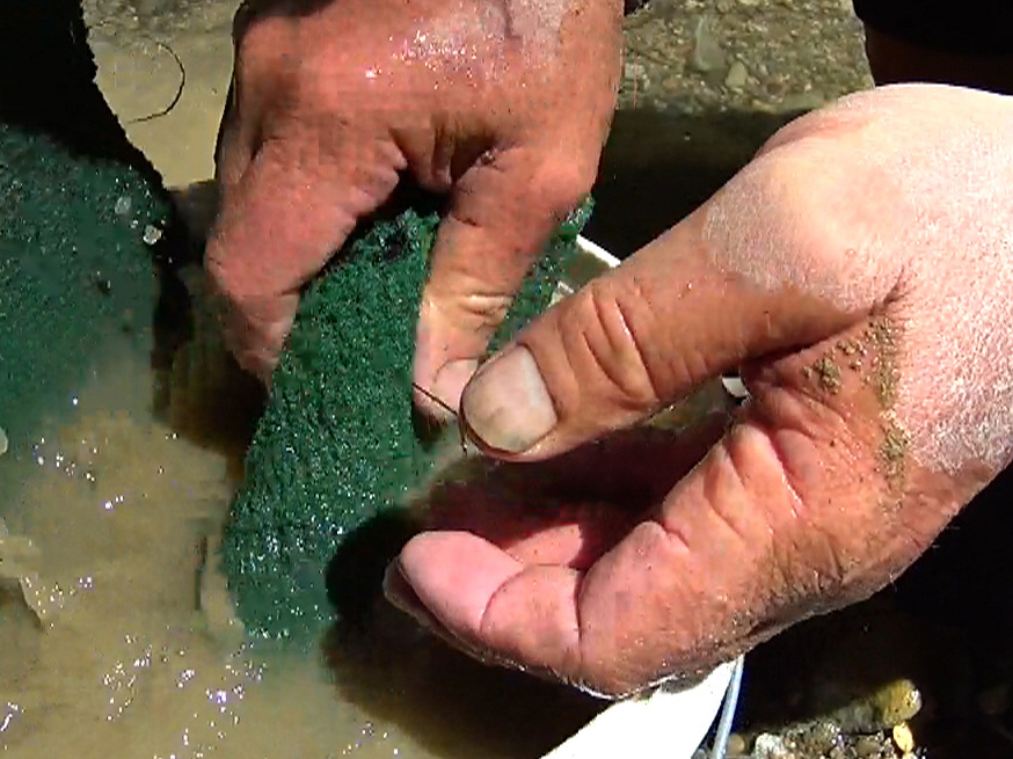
distance from pixel (957, 188) to the green miner's moss mat @ (349, 429) is roughly 20.7 centimetres
Judging by eye, the green miner's moss mat @ (349, 429) is 65.9 centimetres from the camera.
The distance from the camera to pixel (161, 241) exceeds that to pixel (957, 188) by 21.2 centimetres.
Comparing pixel (795, 214) and pixel (183, 734), the smaller distance from the camera belongs to pixel (795, 214).
